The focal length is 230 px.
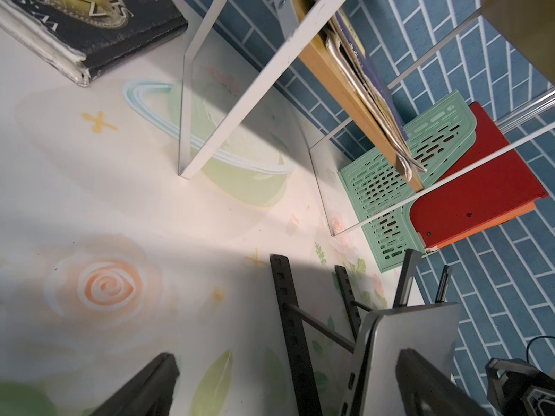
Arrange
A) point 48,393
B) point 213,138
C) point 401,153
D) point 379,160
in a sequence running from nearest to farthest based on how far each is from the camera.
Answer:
1. point 48,393
2. point 213,138
3. point 401,153
4. point 379,160

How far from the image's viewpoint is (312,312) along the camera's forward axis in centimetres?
29.0

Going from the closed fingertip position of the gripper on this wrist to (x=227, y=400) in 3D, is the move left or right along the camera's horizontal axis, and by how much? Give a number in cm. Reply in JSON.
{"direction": "left", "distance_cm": 4.2}

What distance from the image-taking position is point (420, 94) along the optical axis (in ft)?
2.003

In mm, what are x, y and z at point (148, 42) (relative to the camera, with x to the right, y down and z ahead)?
(-143, -173, 279)

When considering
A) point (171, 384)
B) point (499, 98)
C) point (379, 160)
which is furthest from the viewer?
point (499, 98)

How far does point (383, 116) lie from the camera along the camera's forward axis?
8.98 inches

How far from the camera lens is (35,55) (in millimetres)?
195

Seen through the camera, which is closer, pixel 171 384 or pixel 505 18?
pixel 171 384

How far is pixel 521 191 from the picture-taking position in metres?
0.406

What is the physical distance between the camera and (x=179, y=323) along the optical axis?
17.7cm

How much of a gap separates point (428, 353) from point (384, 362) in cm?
10.4

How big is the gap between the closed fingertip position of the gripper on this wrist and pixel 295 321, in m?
0.171

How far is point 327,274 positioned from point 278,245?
0.350 ft

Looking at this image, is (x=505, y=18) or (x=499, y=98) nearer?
(x=505, y=18)

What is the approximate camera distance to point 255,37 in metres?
0.469

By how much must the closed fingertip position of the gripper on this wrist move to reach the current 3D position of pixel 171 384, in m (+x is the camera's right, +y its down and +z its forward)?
(-0.048, 0.012, 0.002)

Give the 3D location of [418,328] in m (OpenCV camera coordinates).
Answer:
(0.106, 0.085, 0.165)

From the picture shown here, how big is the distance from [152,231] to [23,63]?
0.145m

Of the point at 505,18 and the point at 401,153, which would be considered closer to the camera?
the point at 401,153

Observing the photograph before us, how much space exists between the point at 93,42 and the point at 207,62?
172mm

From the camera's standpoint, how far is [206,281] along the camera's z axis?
0.208 meters

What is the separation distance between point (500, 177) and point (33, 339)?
2.132 ft

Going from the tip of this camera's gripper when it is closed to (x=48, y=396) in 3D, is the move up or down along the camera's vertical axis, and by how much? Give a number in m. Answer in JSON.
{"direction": "down", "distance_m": 0.034}

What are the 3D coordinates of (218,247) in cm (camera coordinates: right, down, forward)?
(-5.8, 3.7, 23.4)

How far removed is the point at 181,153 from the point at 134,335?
164mm

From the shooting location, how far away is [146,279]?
176 mm
